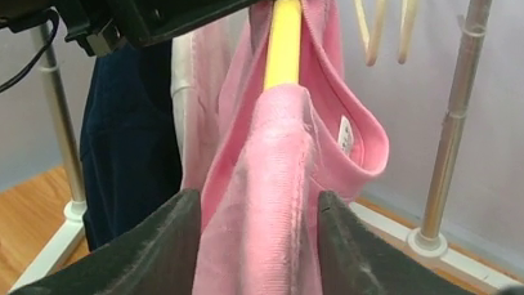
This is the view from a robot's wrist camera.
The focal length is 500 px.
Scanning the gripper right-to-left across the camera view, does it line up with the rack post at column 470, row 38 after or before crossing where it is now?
Before

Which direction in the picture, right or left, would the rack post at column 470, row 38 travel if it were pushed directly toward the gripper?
Left

